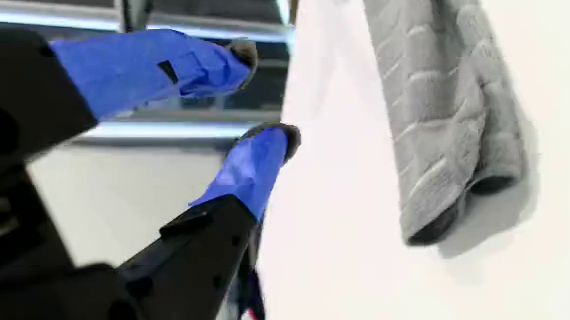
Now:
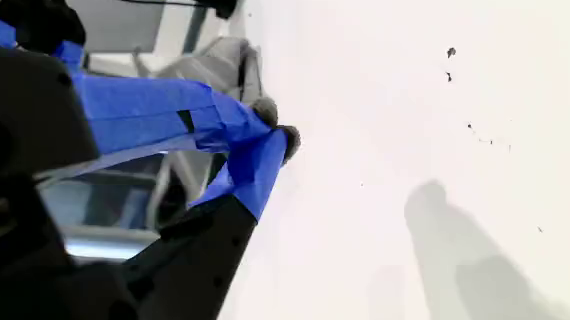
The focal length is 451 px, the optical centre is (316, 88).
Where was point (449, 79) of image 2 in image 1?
out of view
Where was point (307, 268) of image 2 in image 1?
out of view
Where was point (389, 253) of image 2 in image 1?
out of view
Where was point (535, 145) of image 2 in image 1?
out of view
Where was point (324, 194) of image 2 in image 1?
out of view
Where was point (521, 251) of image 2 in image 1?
out of view
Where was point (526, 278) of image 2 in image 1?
out of view
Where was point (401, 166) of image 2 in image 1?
out of view
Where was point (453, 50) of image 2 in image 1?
out of view
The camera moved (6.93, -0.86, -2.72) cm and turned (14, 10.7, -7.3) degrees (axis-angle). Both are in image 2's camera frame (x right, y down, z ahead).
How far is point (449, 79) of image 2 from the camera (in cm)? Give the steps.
Same point in image 1: out of view, so can't triangulate
Depth by eye ≈ 14.5 cm
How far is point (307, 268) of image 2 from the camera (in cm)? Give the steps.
Same point in image 1: out of view, so can't triangulate
Depth by eye ≈ 20.5 cm
